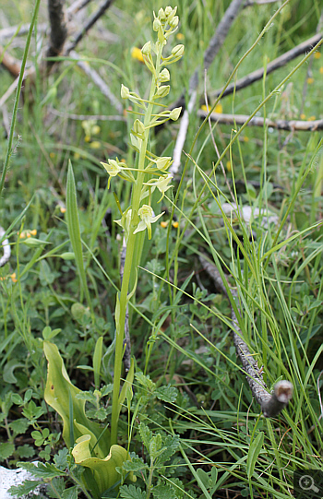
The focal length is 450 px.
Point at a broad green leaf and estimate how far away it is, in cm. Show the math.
Location: (76, 230)
Edges: (68, 163), (90, 307)
Span in pixels = sqrt((90 - 68)**2 + (307 - 163)**2) = 146 px
Actual span ~ 13.1 cm
Distance = focal length * actual span / span in pixels = 450 * 13.1 / 146 = 40.4 cm
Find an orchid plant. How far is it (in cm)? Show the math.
Location: (142, 176)
Edges: (113, 442), (168, 6)
Span in pixels = sqrt((168 - 113)**2 + (442 - 6)**2) = 439 px
Actual span ~ 30.5 cm
Distance = focal length * actual span / span in pixels = 450 * 30.5 / 439 = 31.3 cm
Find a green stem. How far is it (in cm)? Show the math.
Location: (130, 262)
Edges: (111, 442), (161, 49)
Span in pixels = sqrt((161 - 111)**2 + (442 - 49)**2) = 396 px
Actual span ~ 28.3 cm
Distance = focal length * actual span / span in pixels = 450 * 28.3 / 396 = 32.2 cm
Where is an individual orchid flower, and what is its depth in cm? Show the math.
Location: (147, 219)
Edges: (148, 237), (149, 207)
Span in pixels = sqrt((149 - 148)**2 + (237 - 207)**2) = 30 px
Actual span ~ 2.1 cm
Distance = focal length * actual span / span in pixels = 450 * 2.1 / 30 = 31.5 cm
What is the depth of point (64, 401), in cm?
36.2
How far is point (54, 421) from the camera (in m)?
0.40
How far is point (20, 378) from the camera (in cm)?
42.7
